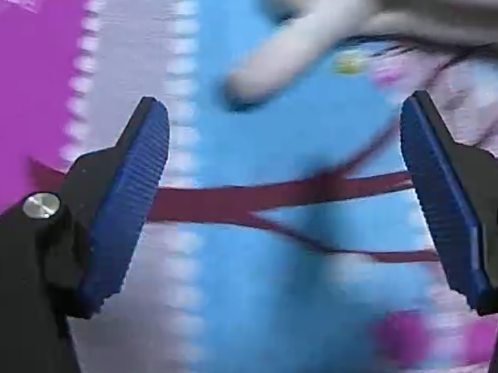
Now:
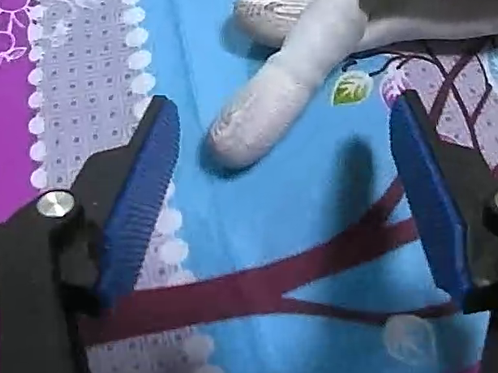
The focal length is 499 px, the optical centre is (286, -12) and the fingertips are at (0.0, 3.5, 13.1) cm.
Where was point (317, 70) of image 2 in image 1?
[325, 41]
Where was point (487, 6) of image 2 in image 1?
[479, 19]
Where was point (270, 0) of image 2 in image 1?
out of view
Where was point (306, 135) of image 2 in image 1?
[306, 91]
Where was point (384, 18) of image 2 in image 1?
[389, 11]
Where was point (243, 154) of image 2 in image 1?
[253, 94]
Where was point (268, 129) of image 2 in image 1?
[276, 79]
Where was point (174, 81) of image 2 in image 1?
[213, 29]
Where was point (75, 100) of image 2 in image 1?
[127, 29]
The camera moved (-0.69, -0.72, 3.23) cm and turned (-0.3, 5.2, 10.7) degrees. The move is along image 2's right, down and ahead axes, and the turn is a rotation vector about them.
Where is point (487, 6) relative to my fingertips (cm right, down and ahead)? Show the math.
Same point in image 1: (479, 19)
Lens distortion: significant, but it mostly cancels in the depth
Corrected for the turn = (479, 19) rotated by (0.3, -5.2, -10.7) degrees = (431, -16)
Parallax in x = 431 - 487 = -56 px
Pixels from centre = 431 - 286 = 145 px
Depth = (focal length * move right - pixels from centre * move ahead) / parallax = (499 * (-0.69) - 145 * 3.23) / (-56) = (-344.31 - 468.35) / (-56) = -812.66 / (-56) = 14.5 cm
Right of the camera ~ 6.2 cm
Down from the camera ~ 0.6 cm
From the fingertips = (right, down, depth) - fingertips = (6.2, 0.6, 14.5) - (0.0, 3.5, 13.1) = (6.2, -2.9, 1.4) cm
Between the fingers? no
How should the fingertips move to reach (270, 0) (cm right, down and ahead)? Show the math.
Same point in image 1: out of view, so can't triangulate
Estimated depth ~ 14.2 cm
Right of the camera = (x - centre x) * depth / focal length = (270 - 286) * 14.2 / 499 = -0.5 cm
Down from the camera = (y - centre y) * depth / focal length = (0 - (-12)) * 14.2 / 499 = 0.3 cm
From the fingertips = (right, down, depth) - fingertips = (-0.5, 0.3, 14.2) - (0.0, 3.5, 13.1) = (-0.5, -3.2, 1.1) cm
Between the fingers? no
